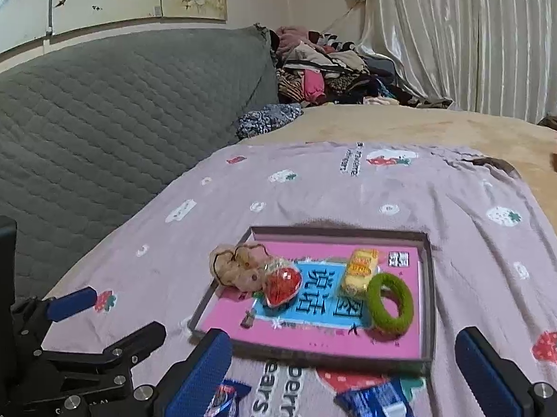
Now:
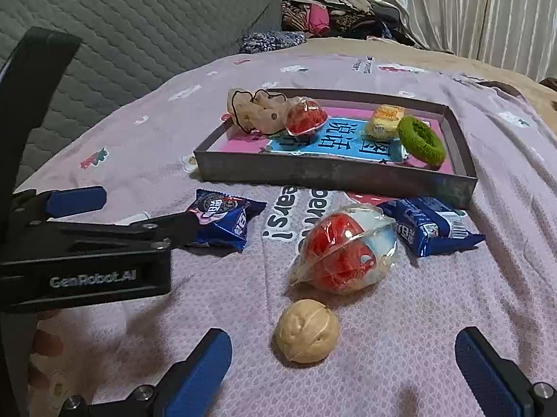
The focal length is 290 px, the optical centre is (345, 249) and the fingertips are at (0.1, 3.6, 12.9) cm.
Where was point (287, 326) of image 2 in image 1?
out of view
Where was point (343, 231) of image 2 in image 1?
out of view
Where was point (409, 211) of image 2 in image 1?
[359, 412]
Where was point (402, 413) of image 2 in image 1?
out of view
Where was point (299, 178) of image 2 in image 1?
[277, 358]
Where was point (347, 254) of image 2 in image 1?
out of view
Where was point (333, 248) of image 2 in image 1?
out of view
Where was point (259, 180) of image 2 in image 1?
[246, 354]
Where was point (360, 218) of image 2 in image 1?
out of view
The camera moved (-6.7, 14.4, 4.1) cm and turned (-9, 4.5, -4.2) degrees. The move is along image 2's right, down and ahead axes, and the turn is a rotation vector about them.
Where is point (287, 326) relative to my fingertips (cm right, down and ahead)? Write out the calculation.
Same point in image 1: out of view, so can't triangulate
Estimated depth ≈ 14.4 cm
Right of the camera ≈ -3.0 cm
Down from the camera ≈ 4.0 cm
Offset = (right, down, depth) - fingertips = (-3.0, 4.0, 14.4) - (0.1, 3.6, 12.9) = (-3.1, 0.4, 1.5) cm
Between the fingers? maybe
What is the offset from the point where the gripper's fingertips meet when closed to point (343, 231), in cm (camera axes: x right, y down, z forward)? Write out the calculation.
Same point in image 1: out of view, so can't triangulate
Estimated depth ≈ 16.1 cm
Right of the camera = (x - centre x) * depth / focal length = (343 - 345) * 16.1 / 290 = -0.1 cm
Down from the camera = (y - centre y) * depth / focal length = (231 - 249) * 16.1 / 290 = -1.0 cm
Offset = (right, down, depth) - fingertips = (-0.1, -1.0, 16.1) - (0.1, 3.6, 12.9) = (-0.2, -4.6, 3.2) cm
Between the fingers? no
